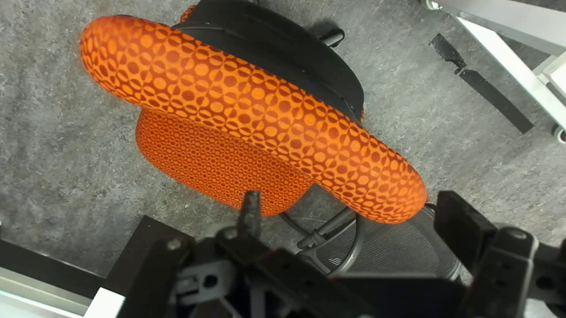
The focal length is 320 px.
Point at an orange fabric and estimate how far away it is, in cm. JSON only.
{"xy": [166, 72], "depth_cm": 32.1}
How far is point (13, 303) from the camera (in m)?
1.656
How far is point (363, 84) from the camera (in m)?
1.249
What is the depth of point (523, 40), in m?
0.626
